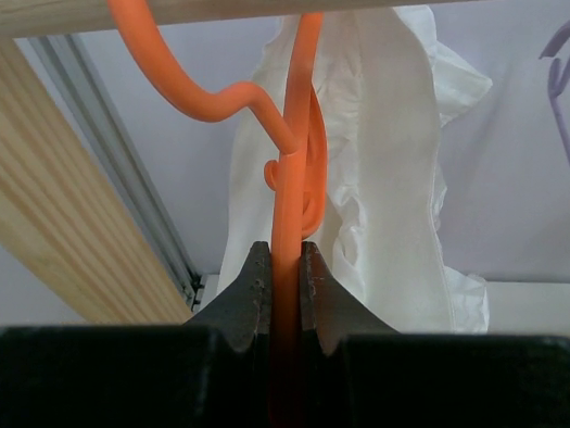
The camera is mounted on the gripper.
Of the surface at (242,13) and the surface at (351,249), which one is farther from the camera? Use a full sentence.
Given the surface at (351,249) and the surface at (242,13), the farther one from the lens is the surface at (351,249).
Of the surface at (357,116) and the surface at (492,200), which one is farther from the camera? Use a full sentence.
Given the surface at (492,200) and the surface at (357,116), the farther one from the lens is the surface at (492,200).
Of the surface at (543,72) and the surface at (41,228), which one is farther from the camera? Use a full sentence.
Given the surface at (41,228) and the surface at (543,72), the farther one from the lens is the surface at (543,72).
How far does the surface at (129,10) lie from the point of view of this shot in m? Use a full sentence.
The surface at (129,10) sits 0.074 meters from the camera.
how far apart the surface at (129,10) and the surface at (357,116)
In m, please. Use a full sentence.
The real-world distance between the surface at (129,10) and the surface at (357,116) is approximately 0.126 meters.
